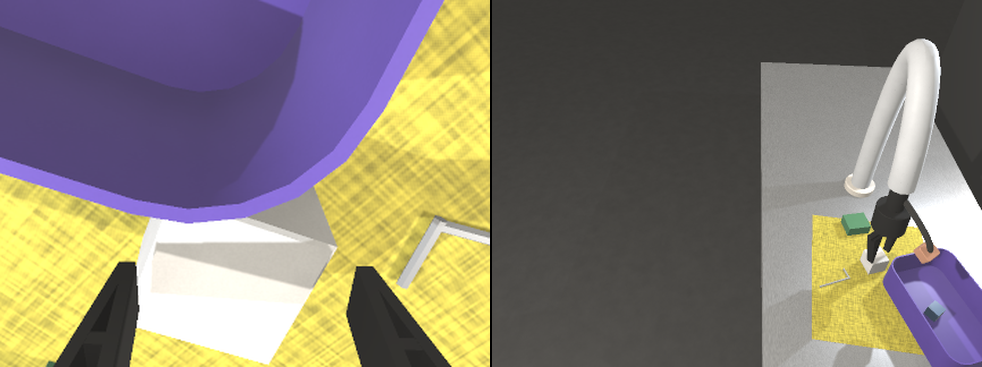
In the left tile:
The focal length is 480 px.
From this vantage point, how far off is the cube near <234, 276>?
13.4 centimeters
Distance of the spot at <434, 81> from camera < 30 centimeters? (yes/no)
yes
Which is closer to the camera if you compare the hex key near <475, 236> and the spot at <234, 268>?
the spot at <234, 268>
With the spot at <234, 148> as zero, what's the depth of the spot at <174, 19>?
3.1 centimeters
